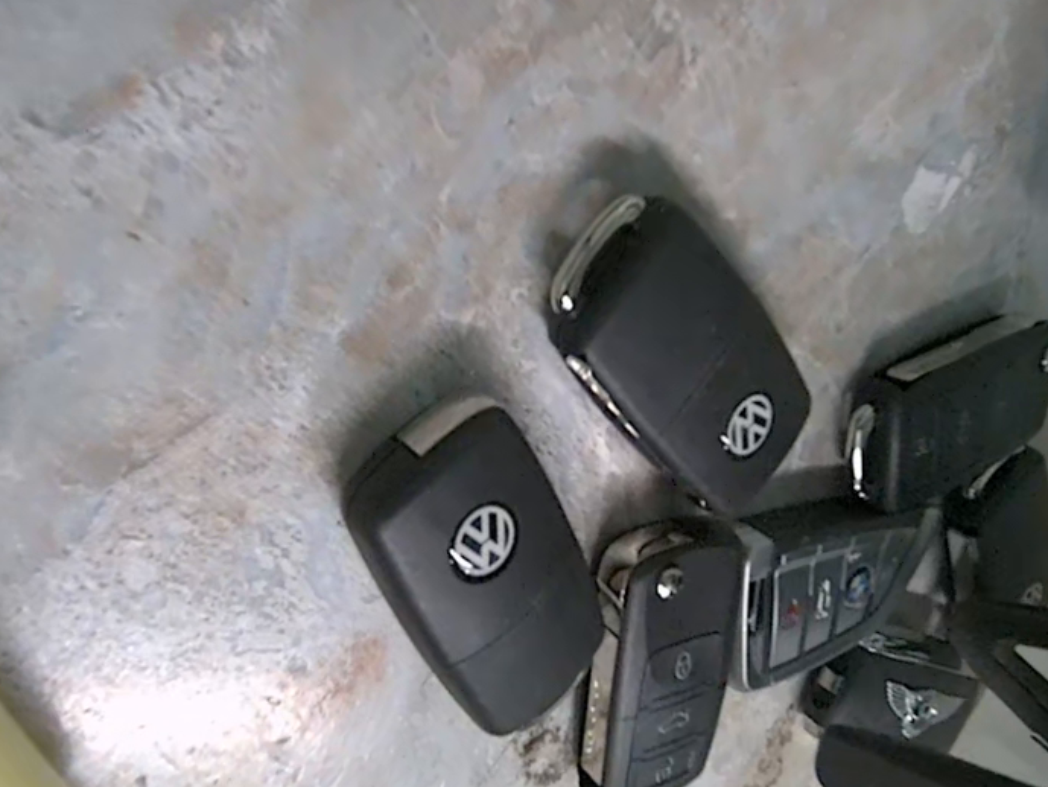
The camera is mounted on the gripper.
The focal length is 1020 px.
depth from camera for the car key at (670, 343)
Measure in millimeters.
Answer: About 182mm from the camera.
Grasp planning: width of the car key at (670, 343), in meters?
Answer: Approximately 0.035m.
